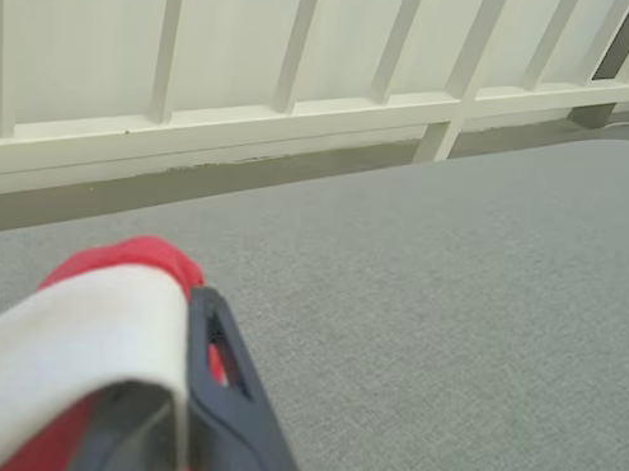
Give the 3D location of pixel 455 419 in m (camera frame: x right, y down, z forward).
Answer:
(0.058, 0.079, 0.286)

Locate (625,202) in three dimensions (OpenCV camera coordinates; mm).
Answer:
(226, -24, 536)

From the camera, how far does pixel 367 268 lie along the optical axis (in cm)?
34.7

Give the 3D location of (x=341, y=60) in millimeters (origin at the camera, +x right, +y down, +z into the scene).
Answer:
(31, -242, 907)

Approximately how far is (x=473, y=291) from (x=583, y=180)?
22.7 cm

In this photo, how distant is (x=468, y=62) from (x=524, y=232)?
0.615 m

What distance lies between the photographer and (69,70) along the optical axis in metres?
0.820

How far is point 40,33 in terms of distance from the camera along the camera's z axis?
774 millimetres

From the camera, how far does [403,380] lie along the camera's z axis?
11.56 inches

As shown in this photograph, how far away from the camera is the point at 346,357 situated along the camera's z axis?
289 mm

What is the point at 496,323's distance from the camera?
352 millimetres

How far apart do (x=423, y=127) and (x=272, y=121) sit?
31.6 cm

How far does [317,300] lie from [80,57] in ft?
2.200

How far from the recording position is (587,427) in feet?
1.032

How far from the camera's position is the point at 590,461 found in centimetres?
29.8

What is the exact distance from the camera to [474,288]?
0.369 meters
